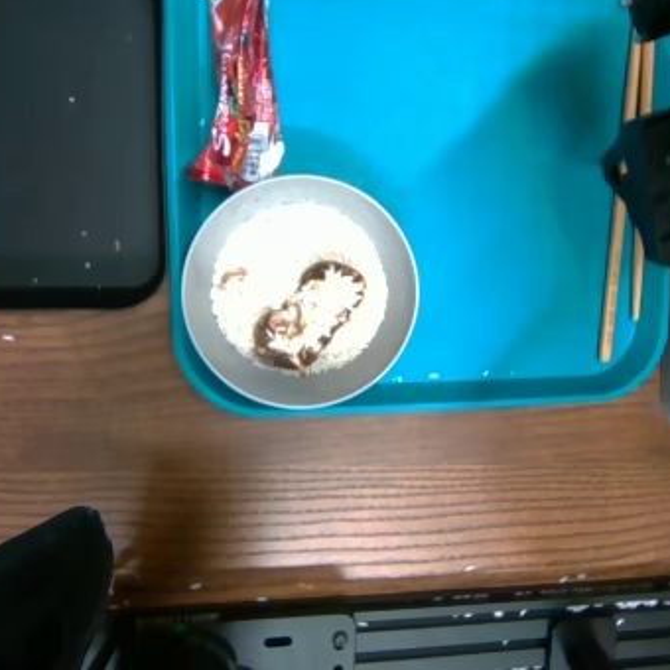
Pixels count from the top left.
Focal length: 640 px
Width-wise, the bowl comes in at 12.4 cm.
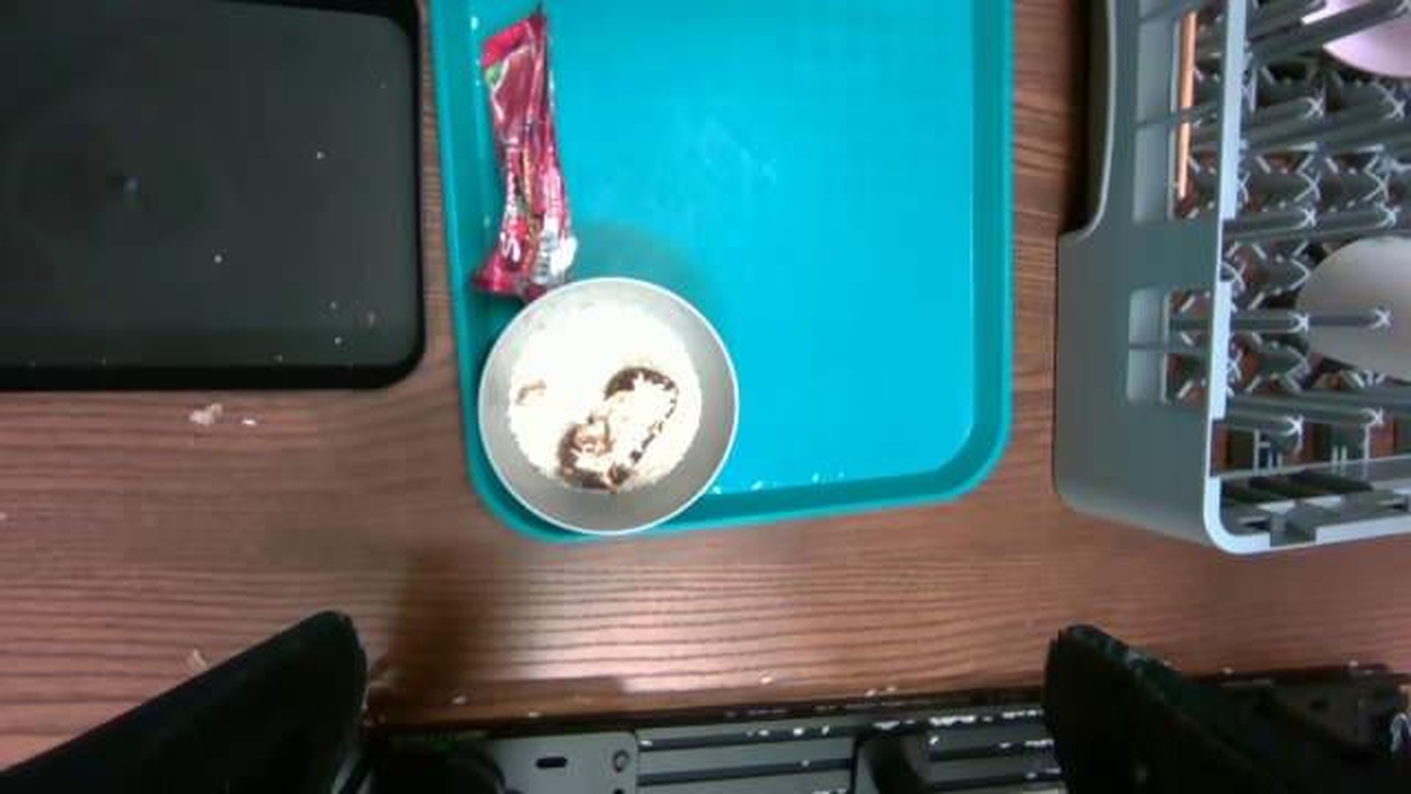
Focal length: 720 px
Width-wise, the white bowl at x=585, y=510 comes in at 12.3 cm.
